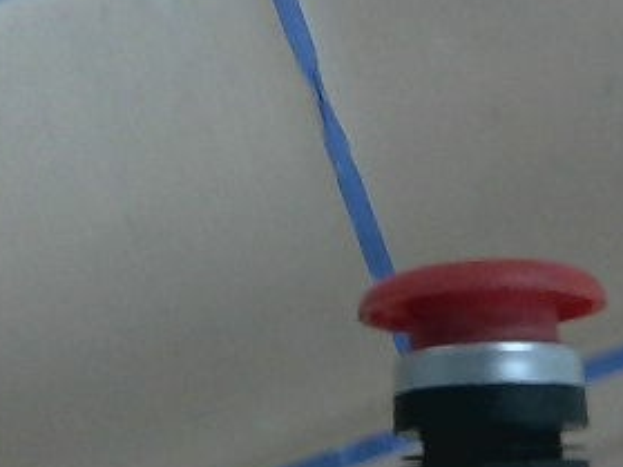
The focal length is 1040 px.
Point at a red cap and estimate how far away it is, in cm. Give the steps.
Position in the image: (467, 300)
Edge pixels: (360, 308), (603, 296)
Apparent size = sqrt((603 - 360)^2 + (308 - 296)^2) = 243 px
Actual size: about 3.7 cm
Depth = focal length * actual size / apparent size = 1040 * 3.7 / 243 = 15.8 cm
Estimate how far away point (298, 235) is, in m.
0.43
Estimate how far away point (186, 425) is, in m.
0.42
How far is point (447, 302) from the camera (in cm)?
15.4
